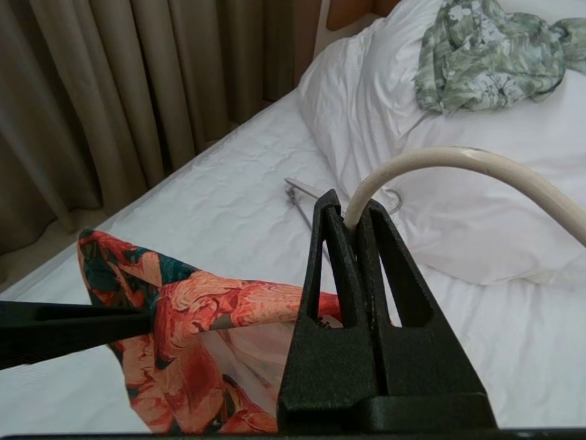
Input: What depth would a depth sensor at the camera report for the patterned garment at (496, 55)?
A) 0.81 m
B) 0.18 m
C) 0.38 m
Output: A) 0.81 m
Input: Give me the depth of point (91, 409).
A) 1.53 m
B) 0.72 m
C) 0.34 m
Output: B) 0.72 m
Input: Estimate the camera's range to point (173, 55).
A) 0.65 m
B) 0.42 m
C) 1.00 m
D) 1.53 m
Output: D) 1.53 m
Input: Distance of point (271, 32) from the lens?
A) 11.93 m
B) 6.39 m
C) 1.83 m
D) 3.42 m
Output: C) 1.83 m
